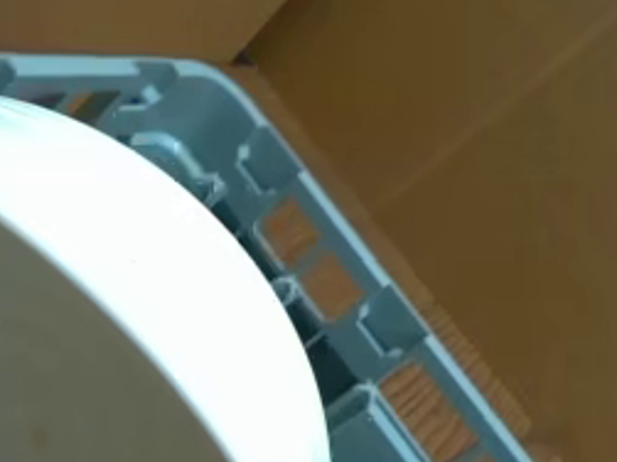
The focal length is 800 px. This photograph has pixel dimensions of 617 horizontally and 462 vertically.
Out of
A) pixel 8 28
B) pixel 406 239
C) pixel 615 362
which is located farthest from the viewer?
pixel 406 239

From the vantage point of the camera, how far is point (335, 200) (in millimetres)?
585

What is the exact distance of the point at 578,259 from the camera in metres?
0.55

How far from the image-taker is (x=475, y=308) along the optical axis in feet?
1.94

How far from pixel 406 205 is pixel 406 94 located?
0.08 m

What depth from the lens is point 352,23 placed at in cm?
58.0

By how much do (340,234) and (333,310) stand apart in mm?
37

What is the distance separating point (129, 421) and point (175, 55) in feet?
1.50

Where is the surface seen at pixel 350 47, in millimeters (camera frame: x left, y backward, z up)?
(-31, -586, 135)

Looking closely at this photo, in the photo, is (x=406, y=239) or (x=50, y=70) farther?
(x=406, y=239)

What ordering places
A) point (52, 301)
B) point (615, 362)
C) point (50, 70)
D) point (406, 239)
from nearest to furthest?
point (52, 301) → point (50, 70) → point (615, 362) → point (406, 239)

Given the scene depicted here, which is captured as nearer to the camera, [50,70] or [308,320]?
[50,70]

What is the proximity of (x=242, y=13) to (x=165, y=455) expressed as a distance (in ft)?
1.56

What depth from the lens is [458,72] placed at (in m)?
0.56

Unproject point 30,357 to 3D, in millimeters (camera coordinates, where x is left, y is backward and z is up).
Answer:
(42, -121, -19)

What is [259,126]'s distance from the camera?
0.36m

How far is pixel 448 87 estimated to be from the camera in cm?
56.1

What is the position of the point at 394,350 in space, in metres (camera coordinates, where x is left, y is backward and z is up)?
(-0.039, -0.357, -0.053)

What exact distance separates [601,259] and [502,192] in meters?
0.08

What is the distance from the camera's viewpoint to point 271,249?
37.0 cm

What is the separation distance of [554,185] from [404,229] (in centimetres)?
11.6

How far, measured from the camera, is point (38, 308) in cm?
11.8

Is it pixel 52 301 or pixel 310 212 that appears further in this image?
pixel 310 212
